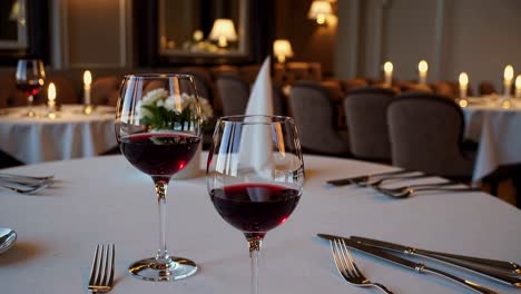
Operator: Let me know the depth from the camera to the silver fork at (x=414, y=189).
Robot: 153.3 cm.
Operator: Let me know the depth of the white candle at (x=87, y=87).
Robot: 359.4 cm.
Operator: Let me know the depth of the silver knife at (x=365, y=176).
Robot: 160.3 cm.
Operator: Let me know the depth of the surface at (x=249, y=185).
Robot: 104.3 cm.
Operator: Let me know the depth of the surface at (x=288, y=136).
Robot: 104.4 cm.
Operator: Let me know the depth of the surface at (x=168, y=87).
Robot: 121.5 cm.
